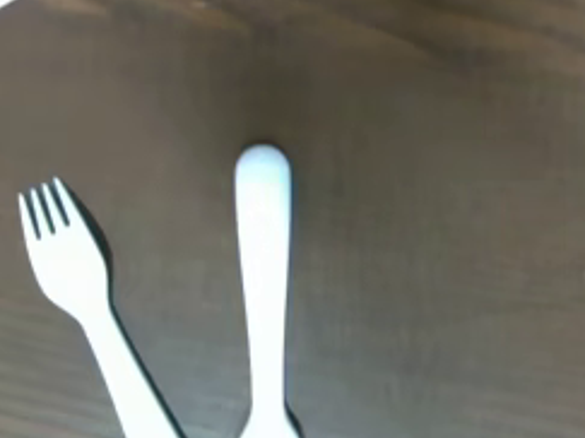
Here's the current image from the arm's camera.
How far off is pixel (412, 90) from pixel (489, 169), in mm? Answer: 45
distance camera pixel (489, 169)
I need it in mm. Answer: 318
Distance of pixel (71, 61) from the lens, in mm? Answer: 324
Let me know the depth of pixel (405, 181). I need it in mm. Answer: 318
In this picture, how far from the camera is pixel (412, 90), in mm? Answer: 322
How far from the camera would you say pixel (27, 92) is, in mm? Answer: 322
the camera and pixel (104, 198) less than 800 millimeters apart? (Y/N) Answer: Y
